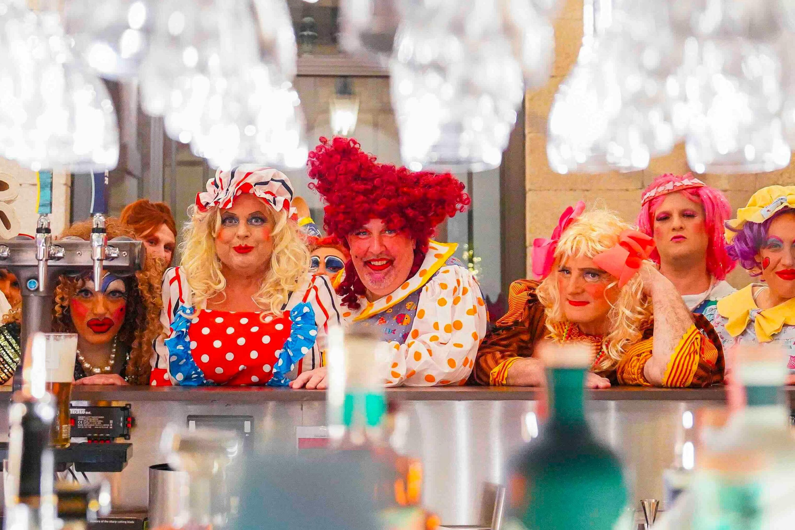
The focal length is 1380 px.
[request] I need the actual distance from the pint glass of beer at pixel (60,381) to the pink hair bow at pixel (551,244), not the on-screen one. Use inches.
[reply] 59.8
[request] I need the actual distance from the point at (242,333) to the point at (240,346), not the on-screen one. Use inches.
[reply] 1.3
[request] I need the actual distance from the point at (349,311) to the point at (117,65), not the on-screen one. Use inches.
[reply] 56.2
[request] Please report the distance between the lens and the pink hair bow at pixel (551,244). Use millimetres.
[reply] 3383
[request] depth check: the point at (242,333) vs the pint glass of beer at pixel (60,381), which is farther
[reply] point at (242,333)
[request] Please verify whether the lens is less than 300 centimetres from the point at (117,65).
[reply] yes
